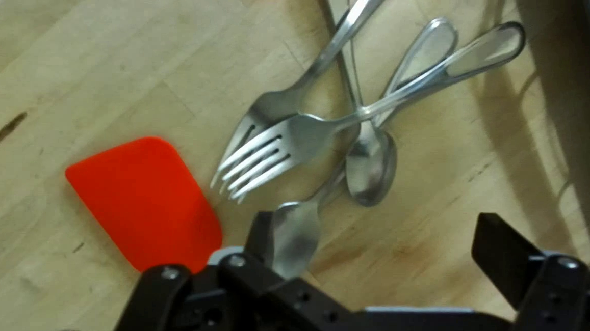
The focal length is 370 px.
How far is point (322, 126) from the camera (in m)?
0.214
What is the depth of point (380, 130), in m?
0.221
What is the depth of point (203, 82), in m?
0.194
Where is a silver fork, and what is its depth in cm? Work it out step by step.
Position in the image: (293, 140)
Edge pixels: (222, 178), (522, 27)
Size in pixels = √((522 − 222)² + (178 − 27)²) = 336 px
Physical size ≈ 19.8 cm
Distance = focal length × physical size / size in pixels = 370 × 19.8 / 336 = 21.8 cm
